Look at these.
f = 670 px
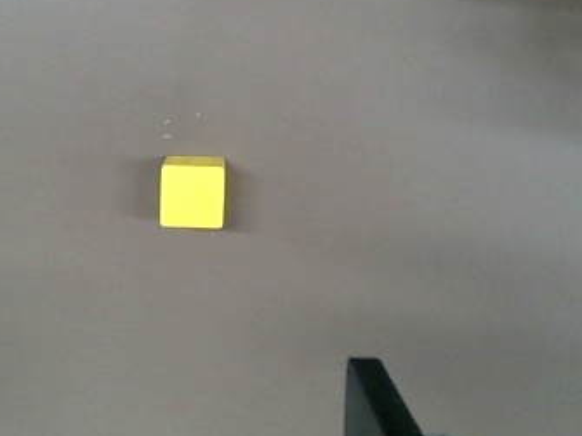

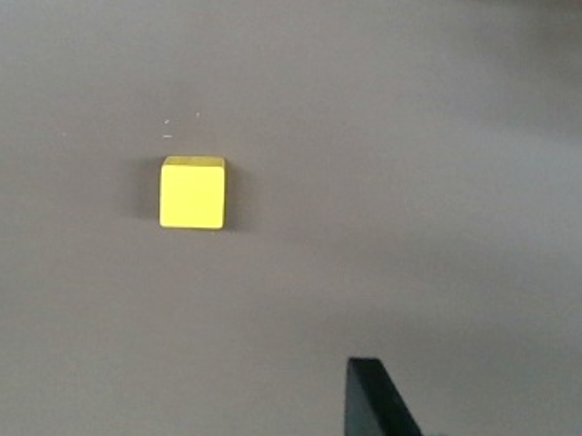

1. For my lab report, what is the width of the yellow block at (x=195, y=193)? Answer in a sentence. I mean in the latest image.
In reality, the yellow block at (x=195, y=193) is 5.3 cm wide.
